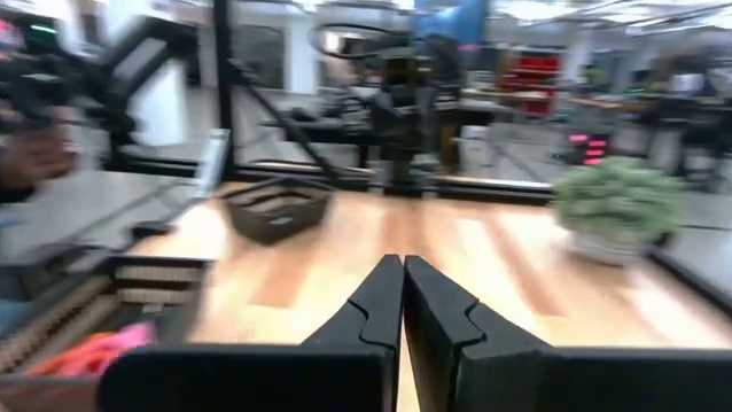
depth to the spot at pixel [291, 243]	530 mm.
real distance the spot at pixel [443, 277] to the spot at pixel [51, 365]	341 mm.
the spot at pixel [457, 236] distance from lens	591 mm.
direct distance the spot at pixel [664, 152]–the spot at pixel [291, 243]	4971 mm.
